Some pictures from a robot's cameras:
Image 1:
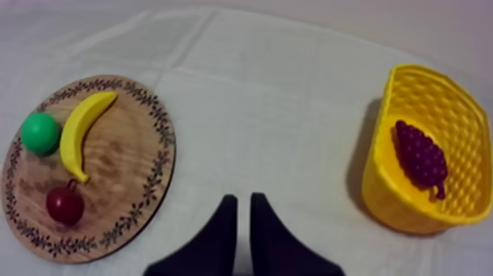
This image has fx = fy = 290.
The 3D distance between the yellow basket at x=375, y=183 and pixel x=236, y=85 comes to 25.6 centimetres.
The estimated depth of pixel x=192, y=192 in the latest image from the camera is 34.1 centimetres.
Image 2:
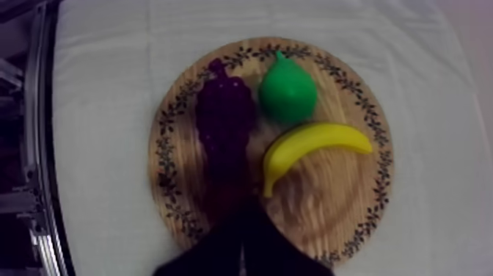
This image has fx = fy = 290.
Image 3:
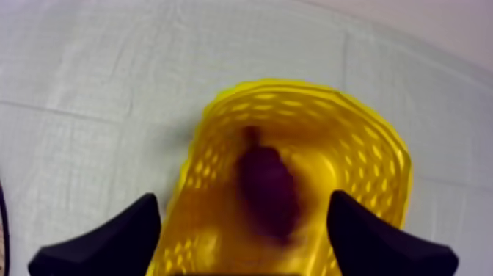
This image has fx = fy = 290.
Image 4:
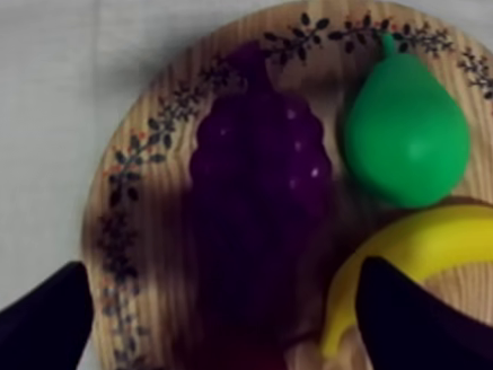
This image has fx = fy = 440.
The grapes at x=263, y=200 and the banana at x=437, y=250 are 9.2 centimetres apart.
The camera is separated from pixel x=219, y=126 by 19.0 centimetres.
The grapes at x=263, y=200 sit 18.5 centimetres from the camera.
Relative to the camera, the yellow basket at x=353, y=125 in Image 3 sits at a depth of 22.8 centimetres.
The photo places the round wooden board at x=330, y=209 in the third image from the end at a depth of 32.9 centimetres.
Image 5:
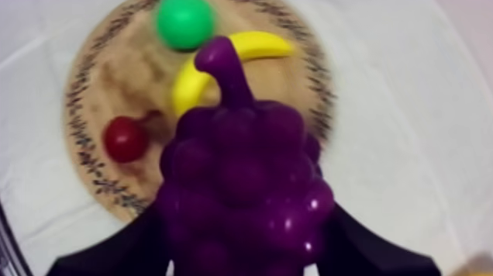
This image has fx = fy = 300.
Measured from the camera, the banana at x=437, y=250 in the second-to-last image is 19.9 centimetres away.
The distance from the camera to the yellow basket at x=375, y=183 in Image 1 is 27.4 centimetres.
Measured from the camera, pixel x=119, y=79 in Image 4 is 22.6 centimetres away.
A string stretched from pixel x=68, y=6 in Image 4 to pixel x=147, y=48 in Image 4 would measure 5.8 centimetres.
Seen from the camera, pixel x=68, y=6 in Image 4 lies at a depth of 22.5 centimetres.
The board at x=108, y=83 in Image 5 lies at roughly 30.9 centimetres from the camera.
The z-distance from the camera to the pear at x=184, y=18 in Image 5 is 27.6 centimetres.
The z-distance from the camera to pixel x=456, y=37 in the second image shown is 39.6 centimetres.
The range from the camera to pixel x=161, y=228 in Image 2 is 30.7 centimetres.
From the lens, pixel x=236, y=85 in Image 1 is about 43.3 centimetres away.
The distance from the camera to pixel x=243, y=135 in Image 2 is 28.8 centimetres.
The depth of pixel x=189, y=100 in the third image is 29.2 centimetres.
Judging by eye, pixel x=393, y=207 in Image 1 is 27.1 centimetres from the camera.
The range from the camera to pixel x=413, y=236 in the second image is 34.3 centimetres.
